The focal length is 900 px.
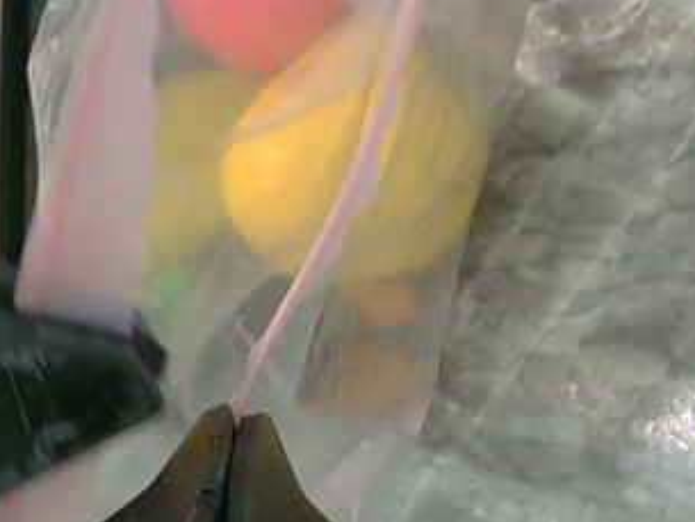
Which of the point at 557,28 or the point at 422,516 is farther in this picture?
the point at 422,516

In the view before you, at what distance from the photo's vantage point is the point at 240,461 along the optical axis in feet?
0.38

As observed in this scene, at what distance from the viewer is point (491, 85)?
29.7 centimetres

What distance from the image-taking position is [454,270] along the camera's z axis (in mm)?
308

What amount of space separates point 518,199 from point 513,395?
0.06 m

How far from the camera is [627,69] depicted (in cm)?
27.2

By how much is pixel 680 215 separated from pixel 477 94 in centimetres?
7.4

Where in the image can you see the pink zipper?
(368,160)

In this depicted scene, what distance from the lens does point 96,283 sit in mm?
120

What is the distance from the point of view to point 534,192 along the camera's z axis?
292mm

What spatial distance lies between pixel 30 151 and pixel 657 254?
321mm

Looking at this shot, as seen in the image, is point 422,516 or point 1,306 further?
point 422,516

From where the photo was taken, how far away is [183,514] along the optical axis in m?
0.09

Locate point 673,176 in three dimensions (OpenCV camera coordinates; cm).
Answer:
(9.2, -2.4, 26.6)

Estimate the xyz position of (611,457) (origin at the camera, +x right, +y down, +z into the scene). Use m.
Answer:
(0.081, 0.061, 0.281)

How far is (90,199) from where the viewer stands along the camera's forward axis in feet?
0.40

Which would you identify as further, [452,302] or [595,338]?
[452,302]

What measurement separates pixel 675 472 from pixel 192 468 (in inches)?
7.87
